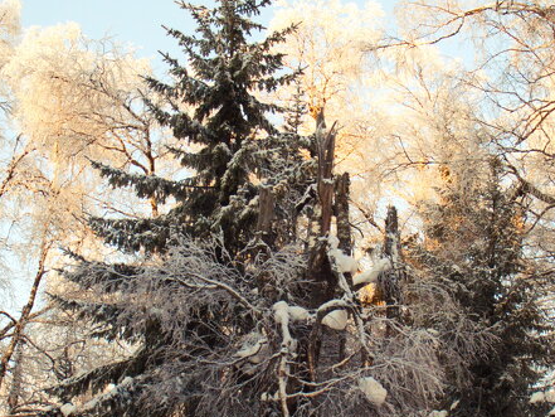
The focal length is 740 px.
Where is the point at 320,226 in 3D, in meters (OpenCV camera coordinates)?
(0.47, 0.21, 8.04)

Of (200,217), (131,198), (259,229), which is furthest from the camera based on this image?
(131,198)

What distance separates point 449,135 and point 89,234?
691 centimetres

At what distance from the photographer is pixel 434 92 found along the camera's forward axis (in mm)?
16059

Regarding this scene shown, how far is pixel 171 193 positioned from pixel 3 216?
643 centimetres

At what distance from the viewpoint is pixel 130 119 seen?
14855 mm

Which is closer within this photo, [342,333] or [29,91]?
[342,333]

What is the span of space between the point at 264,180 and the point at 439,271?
3192 millimetres

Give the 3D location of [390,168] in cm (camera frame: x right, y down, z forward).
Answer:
(193, -65, 1270)

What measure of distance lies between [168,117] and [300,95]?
187 cm

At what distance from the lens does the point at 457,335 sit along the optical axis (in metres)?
8.96

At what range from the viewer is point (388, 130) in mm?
15703

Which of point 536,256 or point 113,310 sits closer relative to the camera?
point 113,310

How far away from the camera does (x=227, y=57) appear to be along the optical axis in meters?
10.4

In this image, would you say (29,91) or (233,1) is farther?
(29,91)

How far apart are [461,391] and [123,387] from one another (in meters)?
5.09

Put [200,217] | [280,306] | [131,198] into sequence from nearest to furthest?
[280,306]
[200,217]
[131,198]

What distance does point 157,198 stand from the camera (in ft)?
34.0

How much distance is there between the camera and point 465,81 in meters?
11.0

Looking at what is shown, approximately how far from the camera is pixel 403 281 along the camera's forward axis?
7990 mm

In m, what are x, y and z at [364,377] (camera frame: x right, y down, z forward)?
(0.80, 1.55, 6.61)

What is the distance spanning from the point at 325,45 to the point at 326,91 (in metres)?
1.22

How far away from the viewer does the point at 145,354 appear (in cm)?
943
